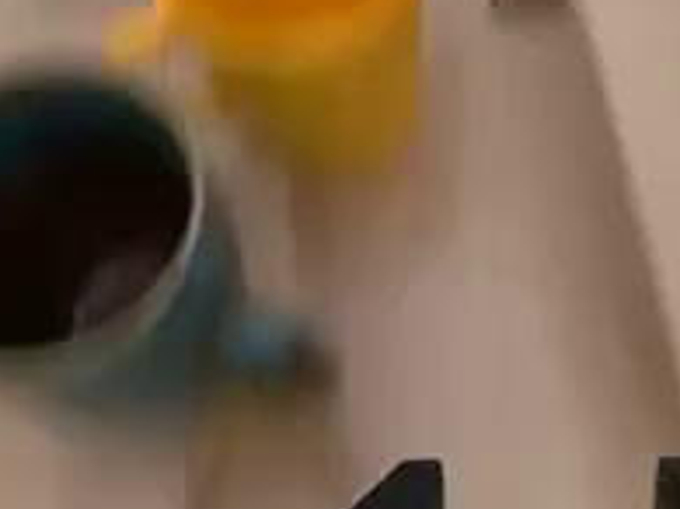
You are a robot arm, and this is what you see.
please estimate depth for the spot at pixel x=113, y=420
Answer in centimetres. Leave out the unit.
37

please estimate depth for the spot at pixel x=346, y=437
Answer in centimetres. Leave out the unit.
40

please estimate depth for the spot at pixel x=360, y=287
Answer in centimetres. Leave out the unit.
43

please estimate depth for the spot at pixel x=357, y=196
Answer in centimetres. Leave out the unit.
44

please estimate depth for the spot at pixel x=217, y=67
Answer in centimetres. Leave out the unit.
38

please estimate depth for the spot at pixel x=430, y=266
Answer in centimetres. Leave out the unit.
43

